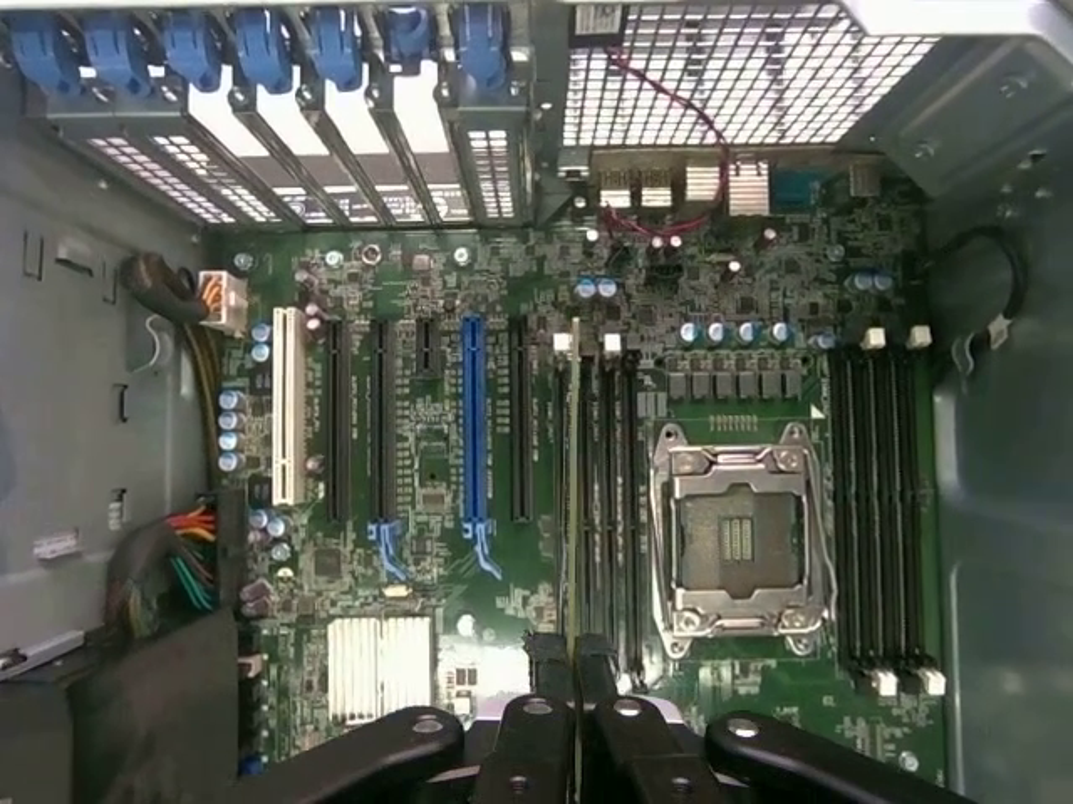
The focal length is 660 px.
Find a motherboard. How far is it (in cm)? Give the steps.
Position in the image: (735, 364)
Opposite edges: (250, 507), (932, 480)
Size in pixels = √((932 − 250)² + (507 − 480)²) = 683 px
Actual size ≈ 30.5 cm
Depth = focal length × actual size ÷ size in pixels = 660 × 30.5 ÷ 683 = 29.5 cm
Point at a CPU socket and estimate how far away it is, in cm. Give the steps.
Position in the image: (740, 556)
Opposite edges: (740, 446), (745, 635)
Size in pixels = √((745 − 740)² + (635 − 446)²) = 189 px
Actual size ≈ 8.3 cm
Depth = focal length × actual size ÷ size in pixels = 660 × 8.3 ÷ 189 = 29.0 cm
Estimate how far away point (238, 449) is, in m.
0.29
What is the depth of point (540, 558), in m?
0.29
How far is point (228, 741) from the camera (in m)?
0.26
